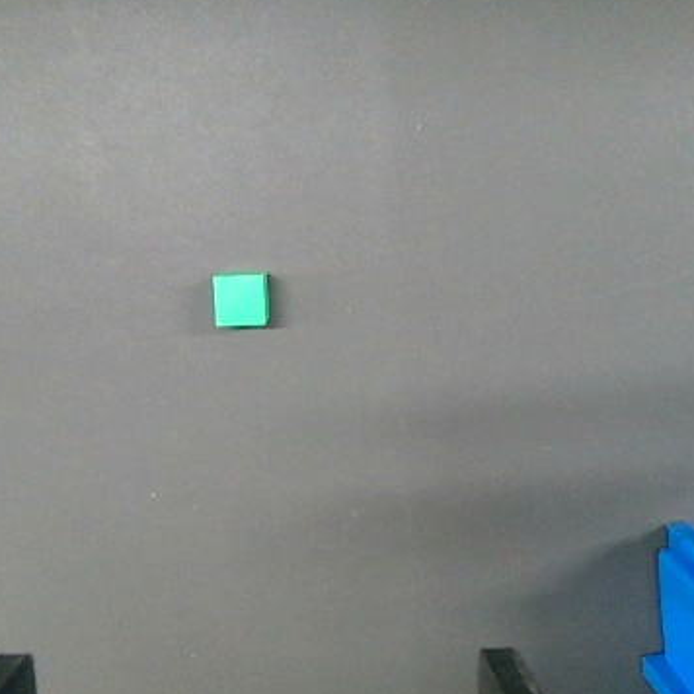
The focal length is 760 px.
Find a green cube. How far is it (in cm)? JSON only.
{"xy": [244, 308], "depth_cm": 52.8}
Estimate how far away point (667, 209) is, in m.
0.534
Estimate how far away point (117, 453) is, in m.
0.590
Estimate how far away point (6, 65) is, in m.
0.520
